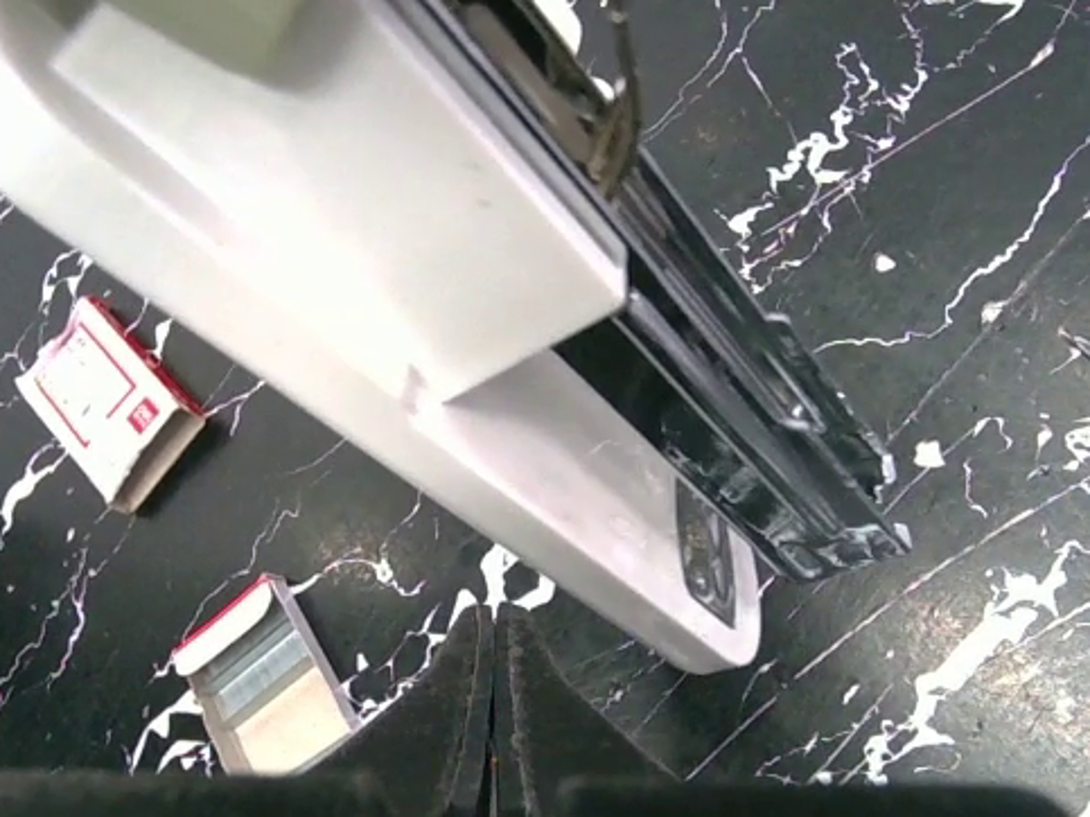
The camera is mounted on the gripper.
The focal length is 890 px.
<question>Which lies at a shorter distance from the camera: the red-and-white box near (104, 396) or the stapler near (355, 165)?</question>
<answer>the stapler</answer>
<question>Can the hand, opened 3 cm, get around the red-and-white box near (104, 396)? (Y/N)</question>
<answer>N</answer>
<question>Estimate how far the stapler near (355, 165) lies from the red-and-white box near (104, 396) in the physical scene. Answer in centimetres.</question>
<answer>about 25 cm</answer>
